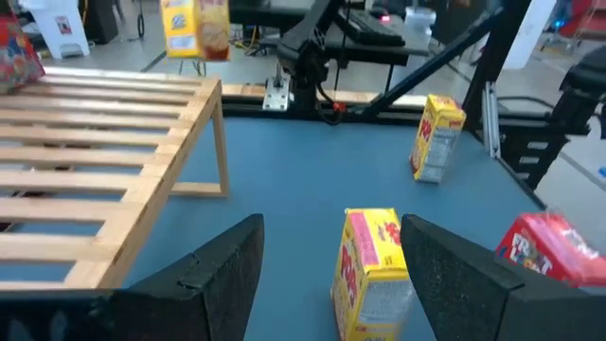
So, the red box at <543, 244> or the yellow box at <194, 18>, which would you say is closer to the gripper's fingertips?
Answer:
the red box
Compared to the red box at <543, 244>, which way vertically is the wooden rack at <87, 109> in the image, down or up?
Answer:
up
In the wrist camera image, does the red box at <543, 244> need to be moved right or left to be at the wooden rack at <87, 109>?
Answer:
left
